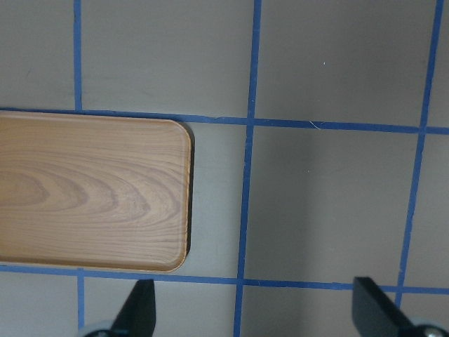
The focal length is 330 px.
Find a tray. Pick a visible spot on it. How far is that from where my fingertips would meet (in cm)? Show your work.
Where the fingertips would meet: at (251, 286), depth: about 16.0 cm
Tray: at (95, 186), depth: about 47.9 cm
Forward = object depth - fingertip depth = 47.9 - 16.0 = 31.9 cm
Right of the fingertips: about -20.4 cm
Down from the fingertips: about -3.3 cm
Straight-line distance = sqrt(forward^2 + right^2 + down^2) = sqrt(31.9^2 + (-20.4)^2 + (-3.3)^2) = 38.0 cm
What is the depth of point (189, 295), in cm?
50.3
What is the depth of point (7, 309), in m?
0.510
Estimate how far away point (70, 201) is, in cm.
48.2
